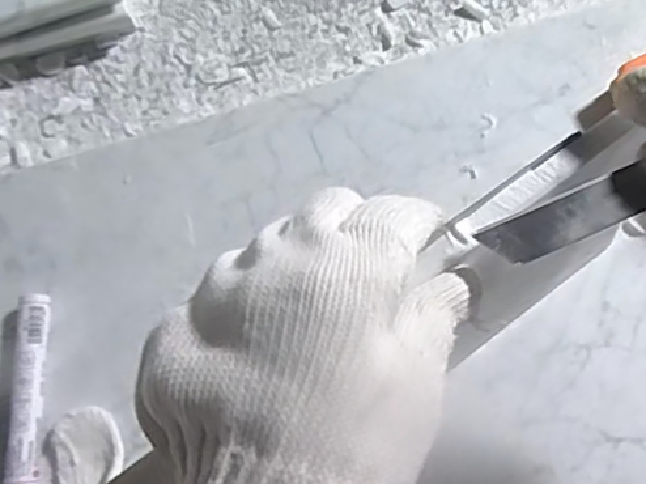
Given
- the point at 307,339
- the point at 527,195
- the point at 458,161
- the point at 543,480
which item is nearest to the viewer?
the point at 307,339

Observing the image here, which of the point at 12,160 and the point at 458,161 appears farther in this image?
the point at 12,160

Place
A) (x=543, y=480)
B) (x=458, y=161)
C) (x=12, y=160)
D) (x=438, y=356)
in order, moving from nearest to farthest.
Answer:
(x=438, y=356)
(x=543, y=480)
(x=458, y=161)
(x=12, y=160)

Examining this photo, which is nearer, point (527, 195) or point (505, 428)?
point (527, 195)

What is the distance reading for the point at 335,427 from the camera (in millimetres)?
198

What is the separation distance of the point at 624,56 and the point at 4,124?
1.253ft

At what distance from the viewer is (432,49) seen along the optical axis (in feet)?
1.490

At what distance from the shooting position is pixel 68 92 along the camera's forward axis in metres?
0.477

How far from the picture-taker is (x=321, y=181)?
0.433 meters

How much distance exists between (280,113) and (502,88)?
0.136 m

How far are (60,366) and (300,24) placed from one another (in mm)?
247

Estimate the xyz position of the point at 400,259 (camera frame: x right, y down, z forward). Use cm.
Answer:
(2.4, 0.5, 21.9)

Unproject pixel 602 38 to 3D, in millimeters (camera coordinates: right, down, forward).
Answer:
(176, -129, 438)

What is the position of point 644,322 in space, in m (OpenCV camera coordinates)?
(0.179, 0.045, 0.385)

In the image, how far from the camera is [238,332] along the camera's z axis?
21.3 cm

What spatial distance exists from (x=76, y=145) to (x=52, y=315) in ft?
0.351

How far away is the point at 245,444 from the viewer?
204mm

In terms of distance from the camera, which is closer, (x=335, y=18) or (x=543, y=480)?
(x=543, y=480)

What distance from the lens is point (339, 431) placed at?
0.198m

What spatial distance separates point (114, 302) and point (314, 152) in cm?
13.9

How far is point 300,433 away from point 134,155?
0.950ft

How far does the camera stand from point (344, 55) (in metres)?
0.463

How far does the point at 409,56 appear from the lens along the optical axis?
0.459m
